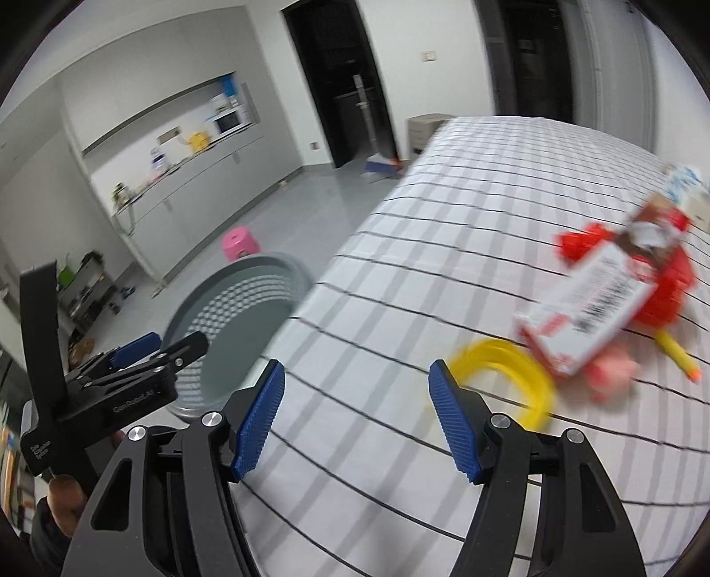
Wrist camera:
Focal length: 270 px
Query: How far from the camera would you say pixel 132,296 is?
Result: 217.9 cm
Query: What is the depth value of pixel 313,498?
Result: 14.2 cm
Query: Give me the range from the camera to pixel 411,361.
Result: 19.6 cm
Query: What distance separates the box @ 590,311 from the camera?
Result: 12.8 cm
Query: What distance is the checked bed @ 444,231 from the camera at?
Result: 29.3 cm
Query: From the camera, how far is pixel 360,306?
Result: 24.8 cm
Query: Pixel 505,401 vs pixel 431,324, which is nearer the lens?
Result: pixel 505,401
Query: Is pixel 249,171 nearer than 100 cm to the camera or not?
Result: no
